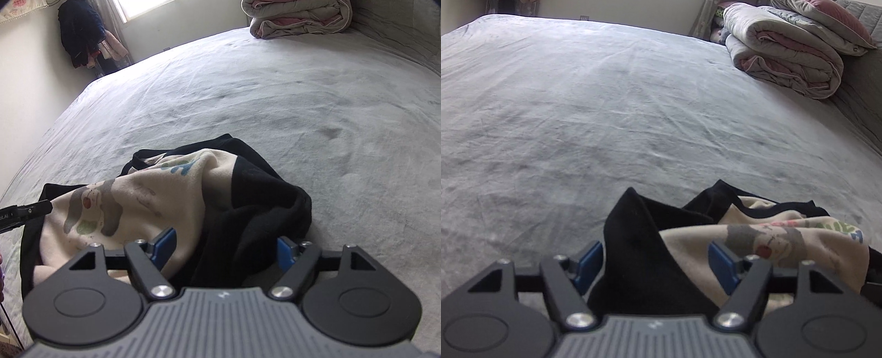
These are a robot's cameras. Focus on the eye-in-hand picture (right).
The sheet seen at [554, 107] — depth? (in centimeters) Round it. 39 centimeters.
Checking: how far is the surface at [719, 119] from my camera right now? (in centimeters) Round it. Maybe 50 centimeters.
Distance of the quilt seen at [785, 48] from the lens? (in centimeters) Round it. Close to 86 centimeters.
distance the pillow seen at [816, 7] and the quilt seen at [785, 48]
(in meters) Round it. Around 0.24 meters, point to point.
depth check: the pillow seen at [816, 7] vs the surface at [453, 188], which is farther Farther: the pillow seen at [816, 7]
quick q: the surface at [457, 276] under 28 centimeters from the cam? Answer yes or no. Yes
